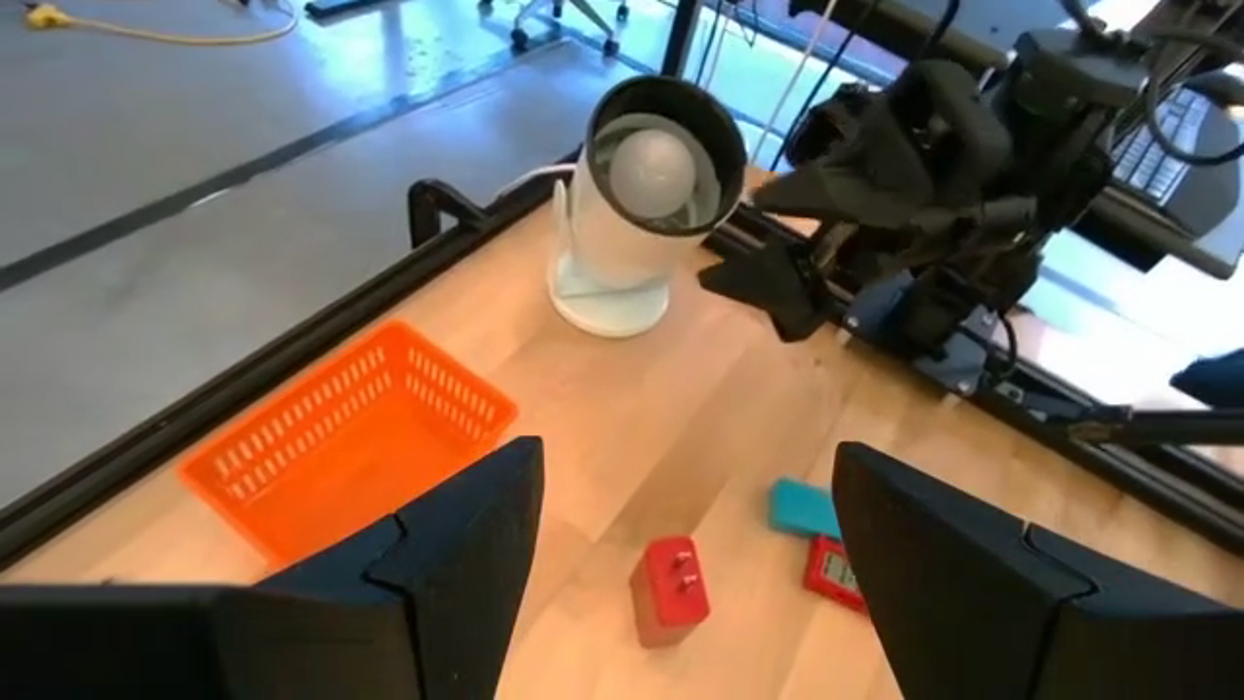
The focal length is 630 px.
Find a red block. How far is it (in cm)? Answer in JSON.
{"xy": [667, 580], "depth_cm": 34.4}
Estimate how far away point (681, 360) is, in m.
0.524
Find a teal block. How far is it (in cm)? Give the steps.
Location: (801, 512)
Edge pixels: (803, 536), (808, 487)
Size in the image = sqrt((808 - 803)^2 + (536 - 487)^2) = 49 px
True size: about 3.4 cm
Distance from the camera = focal length * true size / size in the image = 630 * 3.4 / 49 = 43.7 cm
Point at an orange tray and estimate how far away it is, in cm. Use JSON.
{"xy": [385, 419], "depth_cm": 43.1}
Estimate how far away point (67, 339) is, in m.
1.365
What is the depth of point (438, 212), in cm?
58.4
